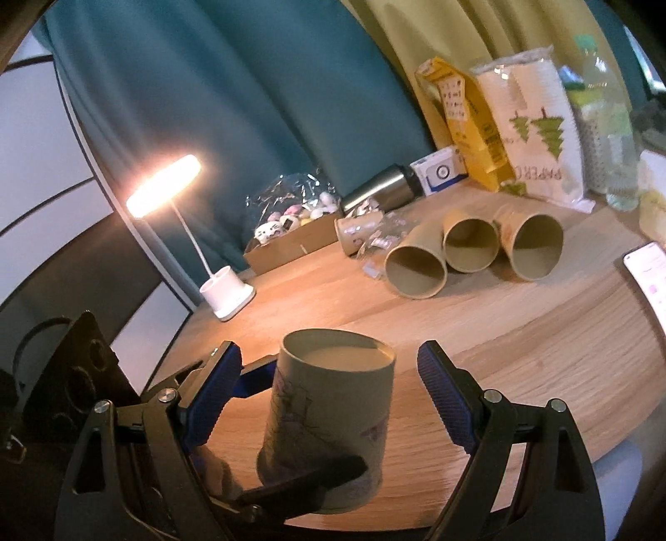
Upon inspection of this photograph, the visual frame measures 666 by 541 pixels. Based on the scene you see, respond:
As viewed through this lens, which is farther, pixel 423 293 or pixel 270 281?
pixel 270 281

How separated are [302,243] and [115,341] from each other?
498mm

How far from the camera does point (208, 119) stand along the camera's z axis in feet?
1.60

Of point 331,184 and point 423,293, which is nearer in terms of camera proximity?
point 423,293

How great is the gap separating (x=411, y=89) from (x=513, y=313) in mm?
478

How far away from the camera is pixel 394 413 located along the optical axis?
19.4 centimetres

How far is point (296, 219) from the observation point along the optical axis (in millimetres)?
560

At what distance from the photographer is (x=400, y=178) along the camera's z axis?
0.49 m

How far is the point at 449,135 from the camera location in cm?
45.9

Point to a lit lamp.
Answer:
(167,187)

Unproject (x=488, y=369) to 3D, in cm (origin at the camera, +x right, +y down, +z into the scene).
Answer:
(13.5, 8.2, 17.6)

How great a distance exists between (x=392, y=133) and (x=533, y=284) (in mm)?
427

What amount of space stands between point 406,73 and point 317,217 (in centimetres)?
37.9

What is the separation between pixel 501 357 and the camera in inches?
6.93

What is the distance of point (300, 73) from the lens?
408 millimetres

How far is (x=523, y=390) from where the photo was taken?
0.14 meters

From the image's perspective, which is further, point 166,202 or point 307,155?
point 307,155

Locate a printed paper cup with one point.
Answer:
[329, 420]

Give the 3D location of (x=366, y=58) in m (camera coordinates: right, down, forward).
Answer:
(0.080, -0.454, 0.396)

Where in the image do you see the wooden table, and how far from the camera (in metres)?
(520, 333), 0.180 metres
